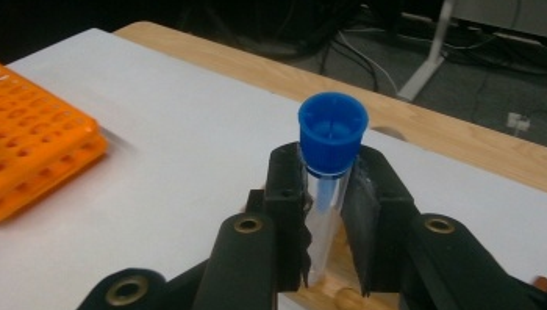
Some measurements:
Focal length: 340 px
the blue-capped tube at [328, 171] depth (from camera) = 8.0 cm
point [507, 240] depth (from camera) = 27.2 cm
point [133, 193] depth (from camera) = 33.9 cm
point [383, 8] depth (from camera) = 165.9 cm
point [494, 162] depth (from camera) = 36.2 cm
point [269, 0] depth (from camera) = 153.4 cm
